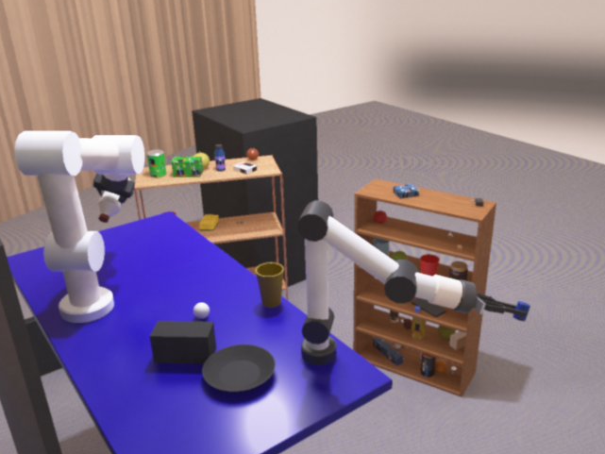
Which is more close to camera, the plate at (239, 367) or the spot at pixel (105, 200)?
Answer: plate at (239, 367)
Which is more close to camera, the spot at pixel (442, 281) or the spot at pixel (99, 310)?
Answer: spot at pixel (442, 281)
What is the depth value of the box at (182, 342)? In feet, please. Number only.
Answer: 5
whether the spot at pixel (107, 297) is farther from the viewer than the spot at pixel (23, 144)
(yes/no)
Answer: yes
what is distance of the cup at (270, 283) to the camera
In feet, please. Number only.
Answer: 5
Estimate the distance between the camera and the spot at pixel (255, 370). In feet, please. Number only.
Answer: 5
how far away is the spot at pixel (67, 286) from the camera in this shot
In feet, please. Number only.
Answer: 5
